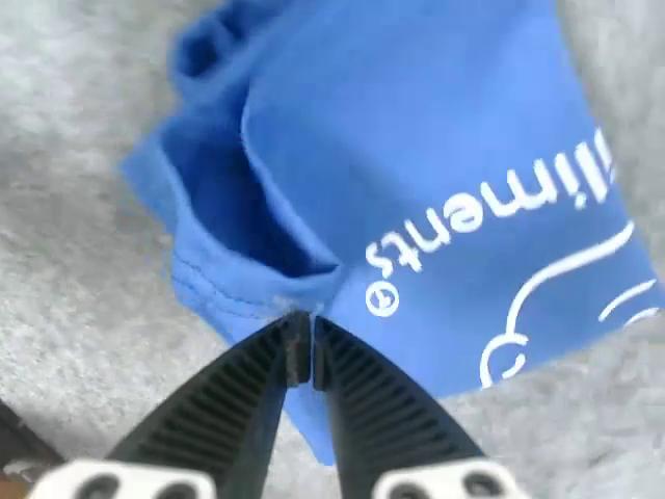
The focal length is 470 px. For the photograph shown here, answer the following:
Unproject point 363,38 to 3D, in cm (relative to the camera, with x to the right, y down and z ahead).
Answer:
(0.6, -6.3, 14.1)

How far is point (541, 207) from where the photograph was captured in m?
0.159

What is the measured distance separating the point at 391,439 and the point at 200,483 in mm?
34

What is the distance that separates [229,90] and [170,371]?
0.453 ft

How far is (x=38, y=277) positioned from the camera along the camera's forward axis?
19.7 cm

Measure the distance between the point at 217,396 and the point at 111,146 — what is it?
0.377 ft

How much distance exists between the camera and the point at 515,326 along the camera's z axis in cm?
18.1

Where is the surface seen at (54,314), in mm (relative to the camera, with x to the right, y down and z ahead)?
(-127, 28, 206)

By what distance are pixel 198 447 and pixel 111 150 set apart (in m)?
0.126

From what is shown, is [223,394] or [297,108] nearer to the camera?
[223,394]

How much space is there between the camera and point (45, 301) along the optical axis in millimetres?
203

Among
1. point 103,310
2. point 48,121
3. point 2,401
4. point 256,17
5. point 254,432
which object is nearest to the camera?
point 254,432

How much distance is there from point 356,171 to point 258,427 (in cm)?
9.3

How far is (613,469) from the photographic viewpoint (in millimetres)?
242

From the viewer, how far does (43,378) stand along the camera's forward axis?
0.225m

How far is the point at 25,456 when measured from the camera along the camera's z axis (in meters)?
0.248

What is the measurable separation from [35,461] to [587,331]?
0.281 meters

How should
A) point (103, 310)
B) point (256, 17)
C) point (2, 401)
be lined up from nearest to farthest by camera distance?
point (256, 17) < point (103, 310) < point (2, 401)

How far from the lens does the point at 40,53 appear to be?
0.508ft

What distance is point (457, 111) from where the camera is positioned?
149 mm

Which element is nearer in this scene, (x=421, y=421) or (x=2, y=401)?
(x=421, y=421)

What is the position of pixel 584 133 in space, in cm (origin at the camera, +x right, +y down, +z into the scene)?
(7.5, -3.6, 14.7)

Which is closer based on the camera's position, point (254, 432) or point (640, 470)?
point (254, 432)
